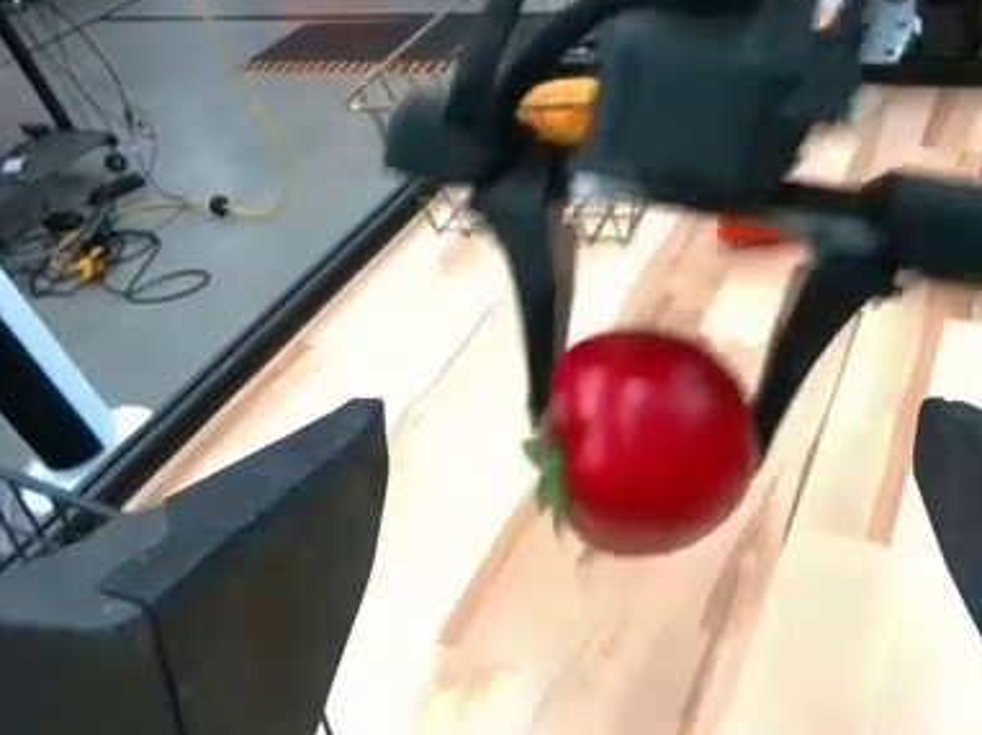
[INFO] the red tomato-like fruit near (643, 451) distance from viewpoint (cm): 23
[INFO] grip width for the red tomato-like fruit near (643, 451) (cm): 6
